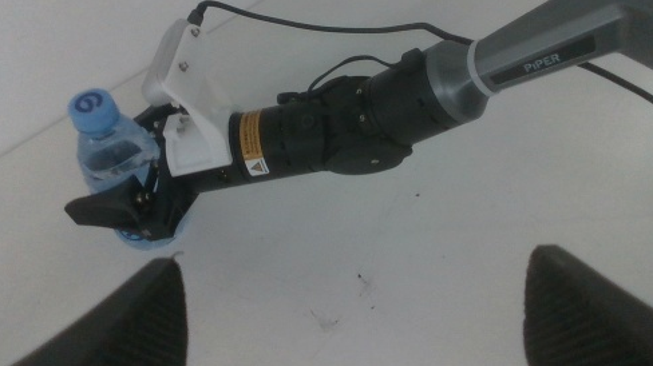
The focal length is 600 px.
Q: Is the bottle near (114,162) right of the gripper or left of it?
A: left
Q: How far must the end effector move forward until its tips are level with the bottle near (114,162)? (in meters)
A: ~0.310 meters
